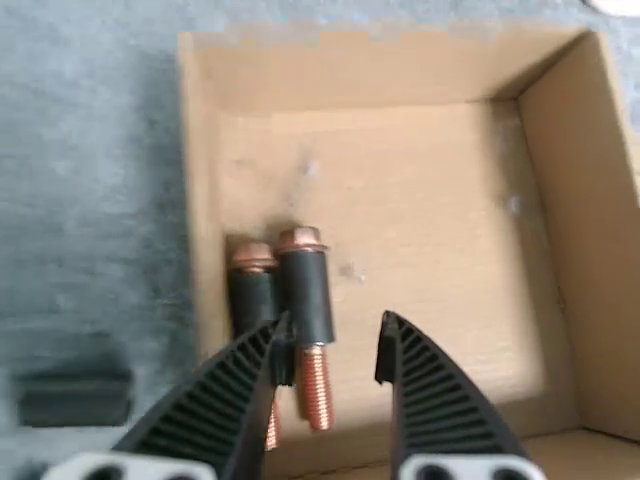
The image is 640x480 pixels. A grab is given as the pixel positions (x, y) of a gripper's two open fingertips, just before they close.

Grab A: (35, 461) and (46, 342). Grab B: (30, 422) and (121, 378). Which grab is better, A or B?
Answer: A

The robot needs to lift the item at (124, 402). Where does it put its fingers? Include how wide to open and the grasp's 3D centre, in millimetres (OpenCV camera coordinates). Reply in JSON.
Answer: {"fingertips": [[81, 457], [91, 341]], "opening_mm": 40, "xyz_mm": [-88, 57, 163]}

